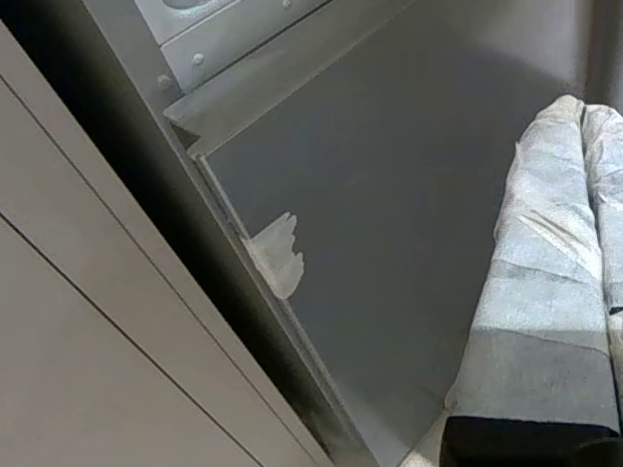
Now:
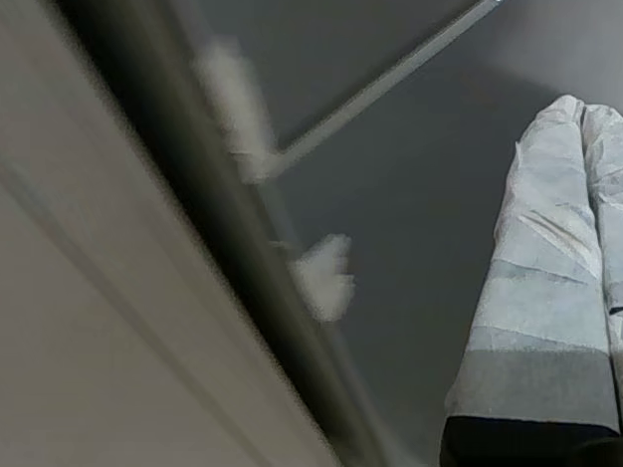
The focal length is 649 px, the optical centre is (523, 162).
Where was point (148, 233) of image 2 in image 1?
[98, 211]
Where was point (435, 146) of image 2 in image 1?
[393, 126]
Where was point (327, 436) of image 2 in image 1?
[301, 412]
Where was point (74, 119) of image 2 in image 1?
[10, 98]
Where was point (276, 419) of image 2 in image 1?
[245, 395]
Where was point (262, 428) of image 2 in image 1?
[231, 404]
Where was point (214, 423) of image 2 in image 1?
[180, 399]
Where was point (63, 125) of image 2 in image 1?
out of view
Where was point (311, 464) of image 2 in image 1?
[286, 439]
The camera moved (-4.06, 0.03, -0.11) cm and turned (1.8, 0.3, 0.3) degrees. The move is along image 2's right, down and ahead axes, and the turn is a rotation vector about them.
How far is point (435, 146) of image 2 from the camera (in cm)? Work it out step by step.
In image 1: (393, 126)
Lens distortion: small
Corrected for the turn = (393, 126) rotated by (-1.8, -0.3, -0.3) degrees = (389, 147)
Shift in x = 389 - 435 = -46 px
Pixels from centre = 389 - 523 = -134 px
Depth = (focal length · move right - pixels from centre · move ahead) / shift = (649 · (-4.06) - (-134) · (-0.11)) / (-46) = (-2634.94 - 14.74) / (-46) = -2649.68 / (-46) = 57.6 cm
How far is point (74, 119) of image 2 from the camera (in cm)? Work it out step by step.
In image 1: (10, 98)
Lens distortion: too large to triangulate
Depth by eye ≈ 38.3 cm
